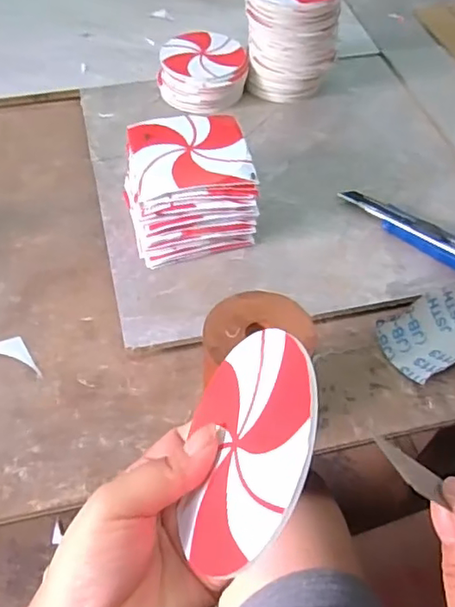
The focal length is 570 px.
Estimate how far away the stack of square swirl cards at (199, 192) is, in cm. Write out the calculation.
Edge pixels: (190, 115), (190, 259)
True size ≈ 13.6 cm
Size in the image = 259 - 115 = 144 px
Depth = focal length * true size / size in the image = 570 * 13.6 / 144 = 53.8 cm
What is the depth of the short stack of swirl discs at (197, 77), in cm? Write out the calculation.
Edge pixels: (157, 73), (248, 73)
True size ≈ 11.0 cm
Size in the image = 248 - 157 = 91 px
Depth = focal length * true size / size in the image = 570 * 11.0 / 91 = 68.9 cm
